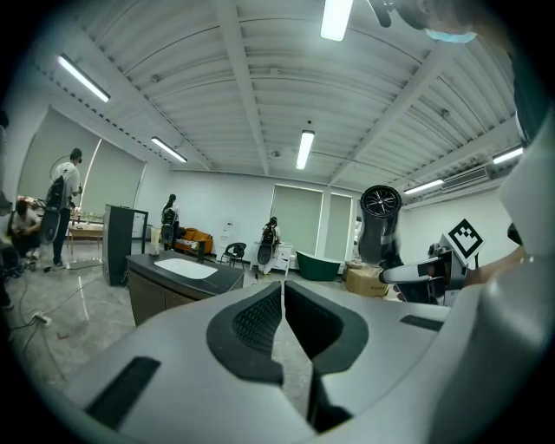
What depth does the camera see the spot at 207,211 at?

Maybe 385.8 cm.

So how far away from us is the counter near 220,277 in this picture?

78.6 cm.

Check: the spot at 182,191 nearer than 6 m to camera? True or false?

true

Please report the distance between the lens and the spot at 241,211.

I'd estimate 389.0 cm.

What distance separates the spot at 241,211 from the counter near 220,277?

Roughly 326.2 cm.

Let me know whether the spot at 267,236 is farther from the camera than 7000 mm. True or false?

false

